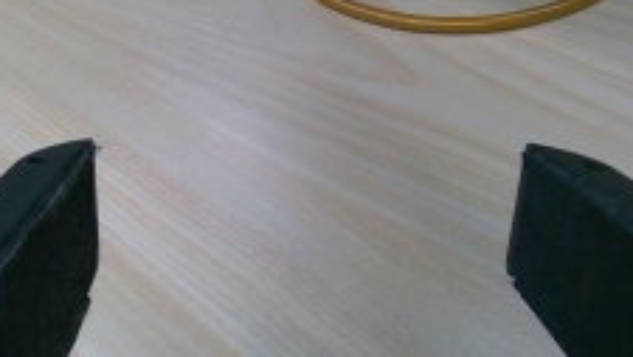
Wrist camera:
The distance from the camera to point x=414, y=133 is 7.7 in.
The distance from the camera to point x=198, y=63 is 8.7 in.
The distance from the camera to point x=178, y=209 is 7.4 in.
The distance from the camera to point x=91, y=327 is 6.7 in.
